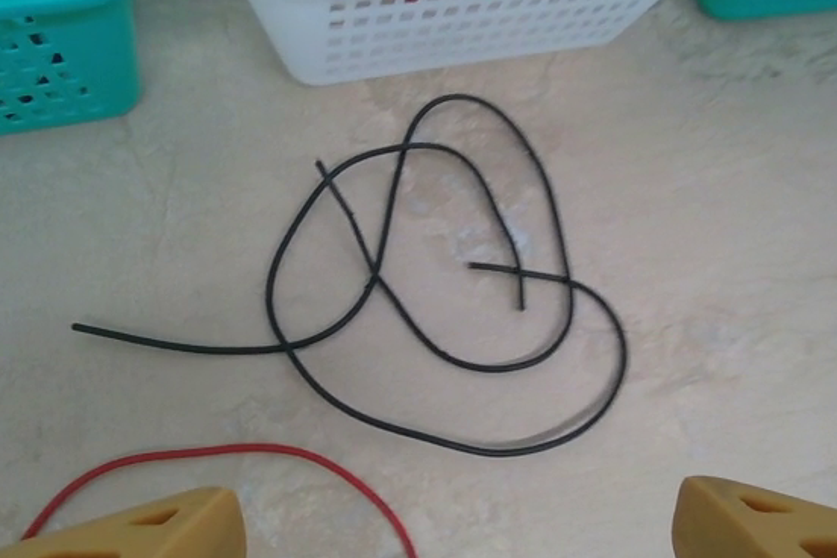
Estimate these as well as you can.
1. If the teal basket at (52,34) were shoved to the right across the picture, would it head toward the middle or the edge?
the middle
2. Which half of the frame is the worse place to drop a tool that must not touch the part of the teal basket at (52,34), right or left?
left
